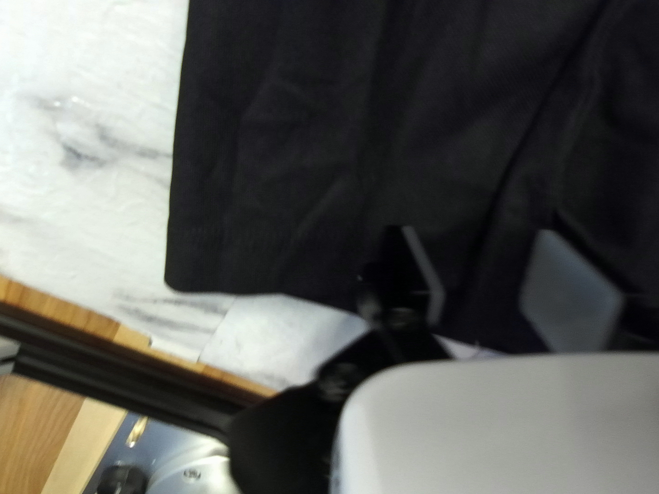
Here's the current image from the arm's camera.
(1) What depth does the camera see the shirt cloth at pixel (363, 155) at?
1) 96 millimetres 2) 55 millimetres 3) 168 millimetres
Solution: 3
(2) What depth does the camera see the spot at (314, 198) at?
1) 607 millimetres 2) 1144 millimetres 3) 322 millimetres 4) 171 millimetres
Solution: 4
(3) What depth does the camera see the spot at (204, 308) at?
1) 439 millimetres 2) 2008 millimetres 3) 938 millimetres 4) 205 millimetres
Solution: 4
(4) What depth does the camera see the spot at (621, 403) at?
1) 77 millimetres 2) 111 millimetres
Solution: 1
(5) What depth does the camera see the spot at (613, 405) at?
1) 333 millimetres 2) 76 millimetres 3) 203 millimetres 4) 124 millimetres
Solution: 2
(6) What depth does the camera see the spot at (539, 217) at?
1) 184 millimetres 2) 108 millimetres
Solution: 1
